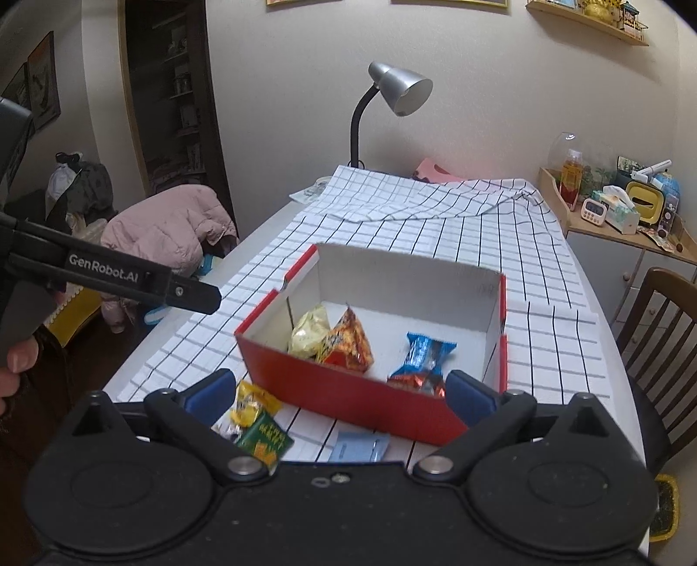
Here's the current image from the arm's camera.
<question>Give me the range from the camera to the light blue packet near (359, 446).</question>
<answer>Maybe 31.0 centimetres.</answer>
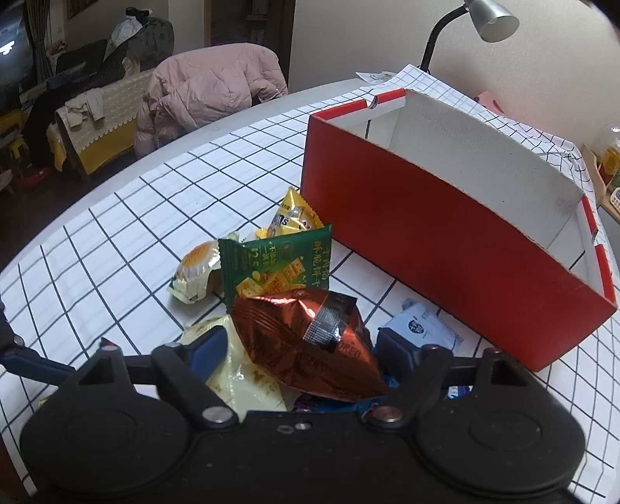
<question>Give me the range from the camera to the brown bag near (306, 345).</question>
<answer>Maybe 11.8 centimetres.</answer>
